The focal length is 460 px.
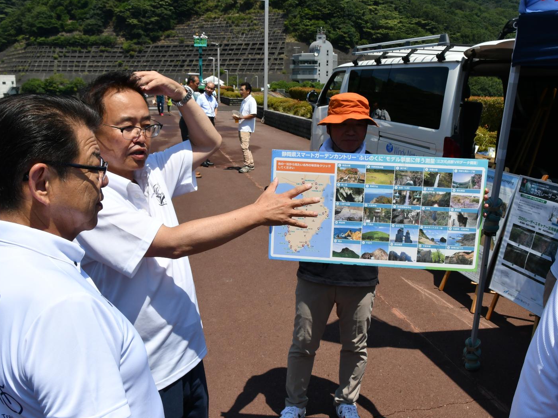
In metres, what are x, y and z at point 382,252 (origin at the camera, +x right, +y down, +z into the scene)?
(0.59, 0.25, 2.65)

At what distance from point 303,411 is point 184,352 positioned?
1.46 m

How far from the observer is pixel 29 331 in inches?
37.1

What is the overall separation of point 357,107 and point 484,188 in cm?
91

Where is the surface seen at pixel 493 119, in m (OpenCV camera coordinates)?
(6.83, -2.84, 14.57)

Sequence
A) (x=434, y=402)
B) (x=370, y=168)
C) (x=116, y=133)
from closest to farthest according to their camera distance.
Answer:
(x=116, y=133)
(x=370, y=168)
(x=434, y=402)

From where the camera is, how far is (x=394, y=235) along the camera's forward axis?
8.80 feet

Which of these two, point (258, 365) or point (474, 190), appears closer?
point (474, 190)

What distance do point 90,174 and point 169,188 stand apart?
109 centimetres

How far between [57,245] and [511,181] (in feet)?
13.8

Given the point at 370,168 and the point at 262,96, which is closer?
the point at 370,168

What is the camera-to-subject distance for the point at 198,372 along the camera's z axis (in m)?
2.07

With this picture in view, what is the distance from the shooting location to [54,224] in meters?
1.20

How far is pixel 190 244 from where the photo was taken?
1670mm

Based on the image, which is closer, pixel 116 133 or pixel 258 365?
pixel 116 133

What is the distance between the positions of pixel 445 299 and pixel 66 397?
458 cm

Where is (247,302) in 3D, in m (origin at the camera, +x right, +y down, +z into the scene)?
(-0.32, 0.95, 4.79)

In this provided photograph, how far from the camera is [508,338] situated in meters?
4.19

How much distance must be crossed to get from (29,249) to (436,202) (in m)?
2.20

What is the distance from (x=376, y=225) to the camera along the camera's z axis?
2.66 metres

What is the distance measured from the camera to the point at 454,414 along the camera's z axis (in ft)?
10.5

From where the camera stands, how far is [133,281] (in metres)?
1.79

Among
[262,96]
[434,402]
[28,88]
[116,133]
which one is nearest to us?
[116,133]
